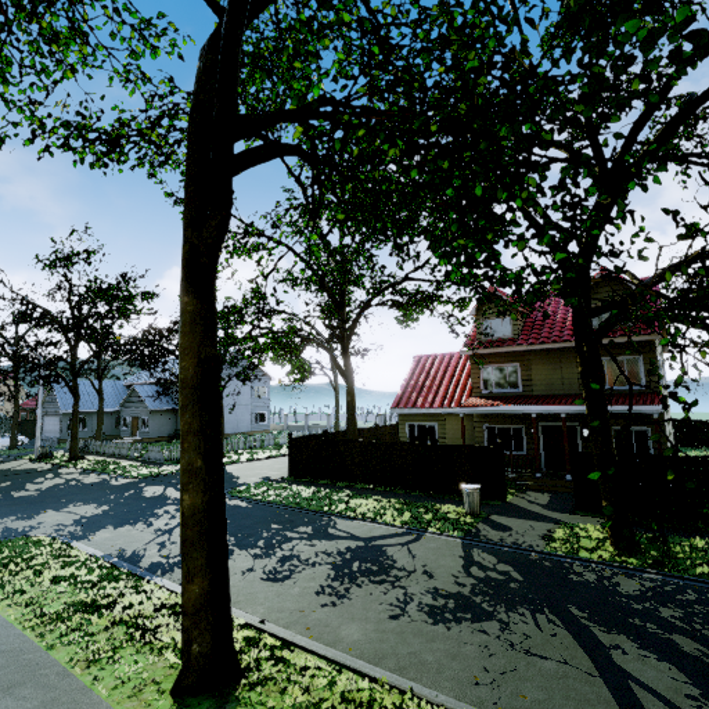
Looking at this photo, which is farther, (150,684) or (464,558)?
(464,558)

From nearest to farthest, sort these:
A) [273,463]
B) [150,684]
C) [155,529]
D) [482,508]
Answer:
1. [150,684]
2. [155,529]
3. [482,508]
4. [273,463]

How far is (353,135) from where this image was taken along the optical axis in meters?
5.98

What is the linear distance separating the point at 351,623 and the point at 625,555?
7.72 metres

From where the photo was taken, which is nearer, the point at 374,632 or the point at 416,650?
the point at 416,650

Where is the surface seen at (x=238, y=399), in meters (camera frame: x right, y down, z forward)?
(-12.91, 4.92, 49.07)

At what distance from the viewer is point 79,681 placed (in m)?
6.73

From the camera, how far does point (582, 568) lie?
1126 cm

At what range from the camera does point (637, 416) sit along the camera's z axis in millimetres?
19302

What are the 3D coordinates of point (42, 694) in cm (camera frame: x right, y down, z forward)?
(-452, 490, 645)

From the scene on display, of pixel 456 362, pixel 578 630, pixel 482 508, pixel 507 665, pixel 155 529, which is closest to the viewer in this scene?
pixel 507 665

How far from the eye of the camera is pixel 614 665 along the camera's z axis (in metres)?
7.32

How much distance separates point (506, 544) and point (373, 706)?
304 inches

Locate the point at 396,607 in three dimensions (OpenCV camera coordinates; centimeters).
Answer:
(85, 513, 930)

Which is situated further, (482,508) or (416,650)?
(482,508)

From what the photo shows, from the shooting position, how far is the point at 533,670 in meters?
7.19

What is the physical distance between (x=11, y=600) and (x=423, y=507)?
1239cm

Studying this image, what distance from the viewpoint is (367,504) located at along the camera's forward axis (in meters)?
17.5

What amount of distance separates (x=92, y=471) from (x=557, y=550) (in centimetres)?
2701

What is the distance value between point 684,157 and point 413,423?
59.3ft

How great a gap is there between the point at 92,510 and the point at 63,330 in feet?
65.7

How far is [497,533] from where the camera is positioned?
13.9m

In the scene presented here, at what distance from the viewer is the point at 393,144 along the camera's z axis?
6.48 m
